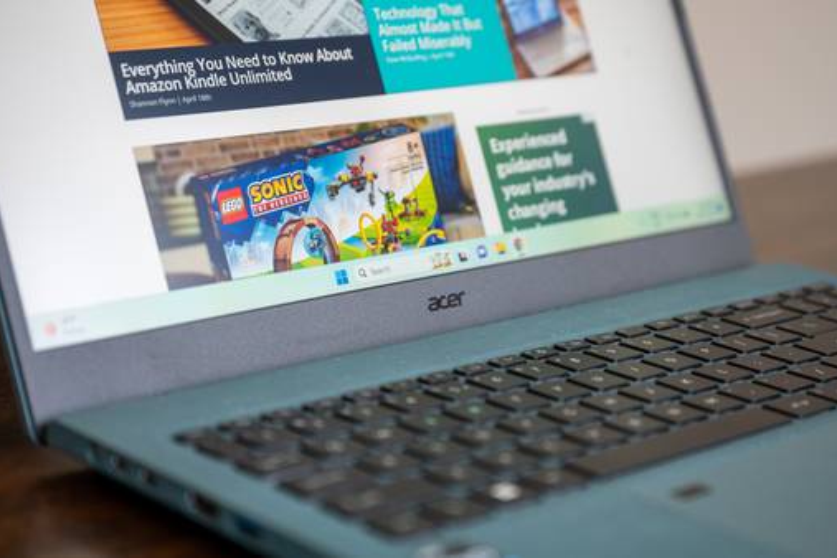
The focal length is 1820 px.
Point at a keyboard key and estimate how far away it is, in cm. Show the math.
Pixel: (677, 443)
Endpoints: (572, 468), (783, 416)
Size in the image = √((783 − 572)² + (468 − 416)²) = 217 px
Actual size ≈ 8.6 cm
Distance from the camera = focal length × actual size ÷ size in the image = 1820 × 8.6 ÷ 217 = 72.1 cm
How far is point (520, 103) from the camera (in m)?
0.93
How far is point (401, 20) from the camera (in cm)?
89.9
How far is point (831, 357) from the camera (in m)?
0.83
